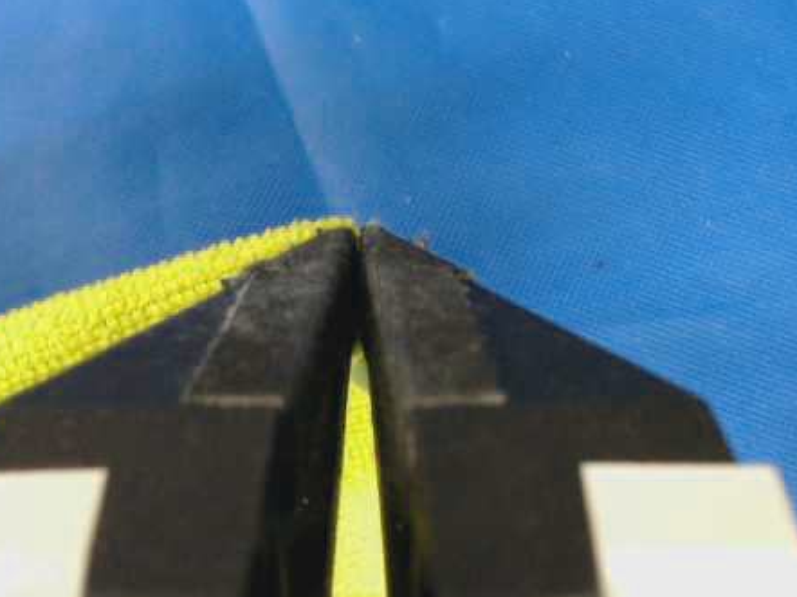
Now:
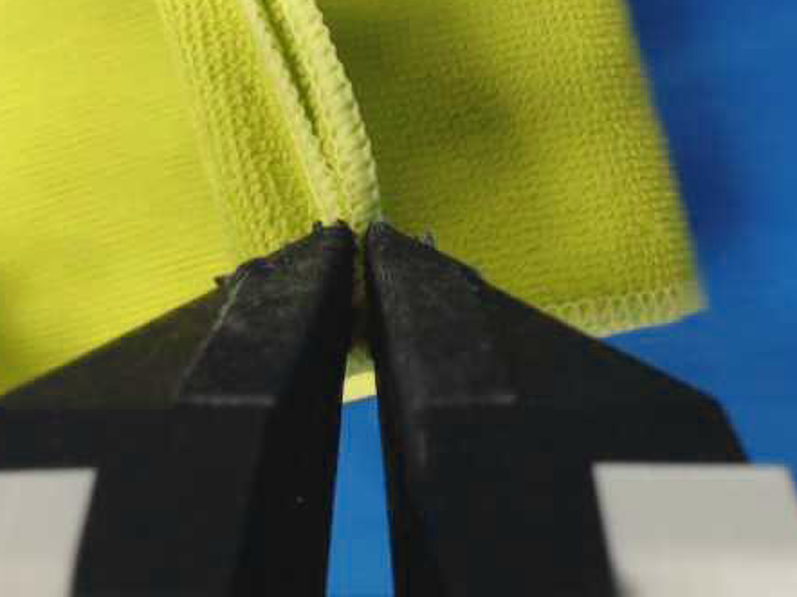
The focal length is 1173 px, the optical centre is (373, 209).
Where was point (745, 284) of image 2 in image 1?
out of view
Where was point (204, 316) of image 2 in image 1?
on the gripper
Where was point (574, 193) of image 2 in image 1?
out of view
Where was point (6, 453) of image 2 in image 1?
on the gripper
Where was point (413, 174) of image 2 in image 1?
out of view
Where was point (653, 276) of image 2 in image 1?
out of view
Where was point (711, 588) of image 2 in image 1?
on the gripper
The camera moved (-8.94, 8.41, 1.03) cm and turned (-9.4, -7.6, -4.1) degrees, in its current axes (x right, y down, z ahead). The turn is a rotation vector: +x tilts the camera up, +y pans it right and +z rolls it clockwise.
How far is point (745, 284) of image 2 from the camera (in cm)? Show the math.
Same point in image 1: out of view, so can't triangulate
Depth ≈ 22.3 cm
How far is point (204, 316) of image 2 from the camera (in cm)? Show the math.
Same point in image 1: it moves with the camera, so can't triangulate
Depth ≈ 11.1 cm
